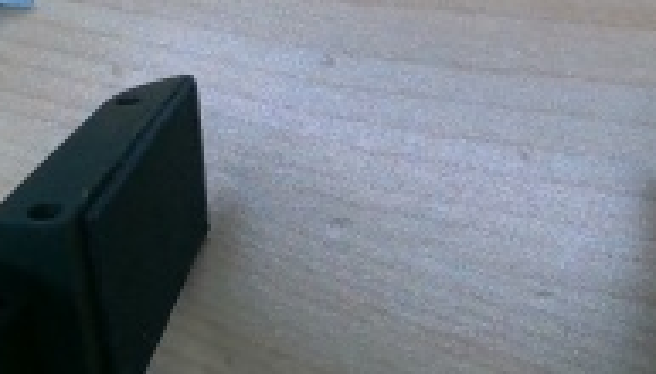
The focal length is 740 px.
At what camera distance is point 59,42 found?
0.392 ft

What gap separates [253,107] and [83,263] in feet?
0.172

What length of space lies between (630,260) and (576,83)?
28 millimetres

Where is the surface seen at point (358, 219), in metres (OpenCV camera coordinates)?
(0.004, 0.004, 0.104)

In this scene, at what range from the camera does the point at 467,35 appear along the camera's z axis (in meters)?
0.114

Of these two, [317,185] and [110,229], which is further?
[317,185]

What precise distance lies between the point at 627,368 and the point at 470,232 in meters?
0.026

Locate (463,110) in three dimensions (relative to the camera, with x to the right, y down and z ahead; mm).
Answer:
(20, -11, 109)

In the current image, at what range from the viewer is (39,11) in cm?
12.2

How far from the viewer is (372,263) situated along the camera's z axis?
10.1 cm

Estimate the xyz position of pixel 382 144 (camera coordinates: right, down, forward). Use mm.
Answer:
(8, -6, 108)

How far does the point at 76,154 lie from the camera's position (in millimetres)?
71

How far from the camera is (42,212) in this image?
6.5 cm

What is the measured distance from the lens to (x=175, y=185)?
8.2 cm

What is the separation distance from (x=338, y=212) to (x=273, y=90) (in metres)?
0.022

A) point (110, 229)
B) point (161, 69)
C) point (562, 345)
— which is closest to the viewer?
point (110, 229)

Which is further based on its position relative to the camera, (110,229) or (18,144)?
(18,144)

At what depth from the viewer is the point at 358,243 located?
0.337 ft

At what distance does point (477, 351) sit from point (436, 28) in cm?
5.0

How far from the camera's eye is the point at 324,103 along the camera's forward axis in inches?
4.38

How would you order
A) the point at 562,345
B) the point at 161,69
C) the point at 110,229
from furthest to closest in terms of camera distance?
the point at 161,69 > the point at 562,345 > the point at 110,229

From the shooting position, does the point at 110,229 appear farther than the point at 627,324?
No
